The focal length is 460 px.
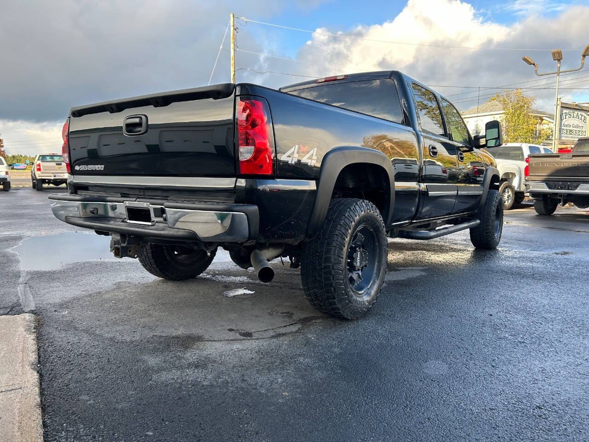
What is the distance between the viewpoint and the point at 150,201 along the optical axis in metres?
2.92

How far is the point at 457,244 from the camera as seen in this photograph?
7.17 m

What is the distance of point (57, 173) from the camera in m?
20.3

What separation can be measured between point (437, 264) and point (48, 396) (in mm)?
4407

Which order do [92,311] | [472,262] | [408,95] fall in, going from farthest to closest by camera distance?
[472,262], [408,95], [92,311]

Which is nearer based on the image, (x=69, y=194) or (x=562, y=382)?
(x=562, y=382)

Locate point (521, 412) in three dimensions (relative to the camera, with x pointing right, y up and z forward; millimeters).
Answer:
(1075, -905, 2156)

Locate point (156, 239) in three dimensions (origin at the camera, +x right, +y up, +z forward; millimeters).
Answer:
(-919, -124, 3027)

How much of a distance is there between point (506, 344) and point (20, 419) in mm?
2788

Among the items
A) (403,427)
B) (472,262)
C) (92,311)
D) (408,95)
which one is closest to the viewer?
(403,427)

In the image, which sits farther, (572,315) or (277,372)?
(572,315)

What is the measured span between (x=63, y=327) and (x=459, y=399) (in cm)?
261

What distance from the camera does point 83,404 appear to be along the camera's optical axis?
2.18m

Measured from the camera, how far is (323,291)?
10.3ft

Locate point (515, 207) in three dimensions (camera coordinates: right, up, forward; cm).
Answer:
(701, 43, 1447)

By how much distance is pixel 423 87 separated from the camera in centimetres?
488

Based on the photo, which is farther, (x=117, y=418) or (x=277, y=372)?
(x=277, y=372)

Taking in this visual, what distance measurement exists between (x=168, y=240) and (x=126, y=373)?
0.83 meters

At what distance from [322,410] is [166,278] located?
2685 mm

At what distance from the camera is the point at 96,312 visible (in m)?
3.53

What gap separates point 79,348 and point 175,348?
0.59 m

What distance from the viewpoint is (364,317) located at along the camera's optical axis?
3496 mm

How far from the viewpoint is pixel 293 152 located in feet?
9.23
